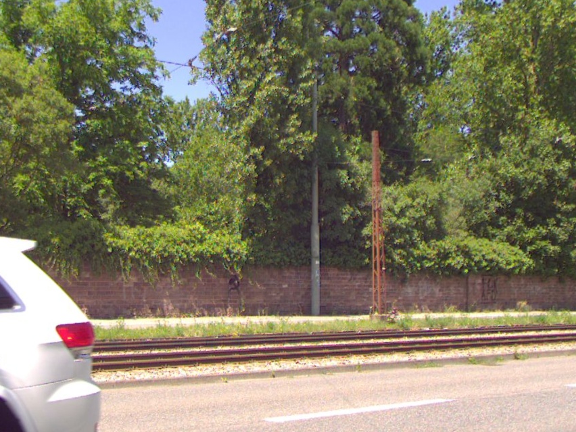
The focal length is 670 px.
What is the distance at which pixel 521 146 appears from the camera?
134 ft

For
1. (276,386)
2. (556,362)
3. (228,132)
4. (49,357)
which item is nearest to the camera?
(49,357)

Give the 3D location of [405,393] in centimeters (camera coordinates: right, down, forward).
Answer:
(161, 239, 956)

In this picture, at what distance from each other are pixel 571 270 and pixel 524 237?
15.6 ft

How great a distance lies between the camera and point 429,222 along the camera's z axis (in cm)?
3491

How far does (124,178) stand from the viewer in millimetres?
35837

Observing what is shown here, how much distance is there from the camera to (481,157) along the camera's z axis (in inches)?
1742

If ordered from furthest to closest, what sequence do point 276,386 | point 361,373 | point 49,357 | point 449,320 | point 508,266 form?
1. point 508,266
2. point 449,320
3. point 361,373
4. point 276,386
5. point 49,357

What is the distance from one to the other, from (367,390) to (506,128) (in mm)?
38632

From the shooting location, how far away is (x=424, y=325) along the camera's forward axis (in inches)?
914

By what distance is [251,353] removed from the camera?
13.1 metres

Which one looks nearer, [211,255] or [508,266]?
[211,255]

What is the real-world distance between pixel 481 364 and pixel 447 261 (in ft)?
71.4

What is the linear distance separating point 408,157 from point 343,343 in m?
28.7

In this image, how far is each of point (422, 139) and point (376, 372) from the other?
40600 mm

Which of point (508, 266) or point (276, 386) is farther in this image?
point (508, 266)

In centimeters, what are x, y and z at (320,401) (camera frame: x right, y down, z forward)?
(41, 233, 873)

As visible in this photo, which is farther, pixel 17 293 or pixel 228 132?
pixel 228 132

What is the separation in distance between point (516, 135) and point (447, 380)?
36.7m

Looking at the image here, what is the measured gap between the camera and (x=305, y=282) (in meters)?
30.0

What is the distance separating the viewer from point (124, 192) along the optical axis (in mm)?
39127

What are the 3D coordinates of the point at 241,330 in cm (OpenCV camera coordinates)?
(-147, 340, 2045)

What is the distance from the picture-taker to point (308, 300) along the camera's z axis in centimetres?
2933
